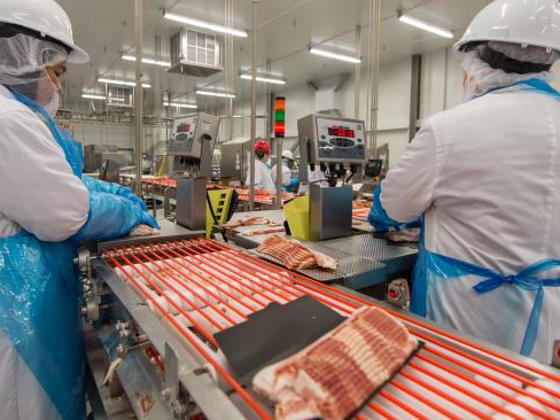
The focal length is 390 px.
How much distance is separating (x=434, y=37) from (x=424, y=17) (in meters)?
1.45

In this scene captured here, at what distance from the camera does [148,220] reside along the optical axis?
68.3 inches

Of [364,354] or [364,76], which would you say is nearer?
[364,354]

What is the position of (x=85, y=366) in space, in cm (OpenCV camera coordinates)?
(-87, 70, 172)

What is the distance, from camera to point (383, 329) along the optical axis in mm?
748

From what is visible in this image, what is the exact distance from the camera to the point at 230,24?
3.84m

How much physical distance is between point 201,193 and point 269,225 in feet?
1.46

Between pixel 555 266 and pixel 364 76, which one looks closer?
pixel 555 266

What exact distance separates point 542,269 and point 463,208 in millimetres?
289

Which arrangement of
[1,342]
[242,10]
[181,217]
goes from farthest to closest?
[242,10], [181,217], [1,342]

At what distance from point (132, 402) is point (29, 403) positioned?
1.40 ft

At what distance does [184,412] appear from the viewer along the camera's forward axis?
27.6 inches

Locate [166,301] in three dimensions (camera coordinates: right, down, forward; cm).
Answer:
(-30, 24, 101)

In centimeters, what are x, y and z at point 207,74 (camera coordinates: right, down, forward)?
(-128, -239, 679)

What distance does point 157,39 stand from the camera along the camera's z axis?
8.35m

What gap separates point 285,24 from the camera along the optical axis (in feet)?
25.7

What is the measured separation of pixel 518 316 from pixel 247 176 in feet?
18.5

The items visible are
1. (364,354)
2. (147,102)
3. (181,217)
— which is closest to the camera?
(364,354)

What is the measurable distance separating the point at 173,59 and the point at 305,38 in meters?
3.37

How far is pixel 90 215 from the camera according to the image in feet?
4.43

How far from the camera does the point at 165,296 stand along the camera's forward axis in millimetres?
1028

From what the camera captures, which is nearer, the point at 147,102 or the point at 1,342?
the point at 1,342

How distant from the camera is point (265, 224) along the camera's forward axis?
2177 millimetres
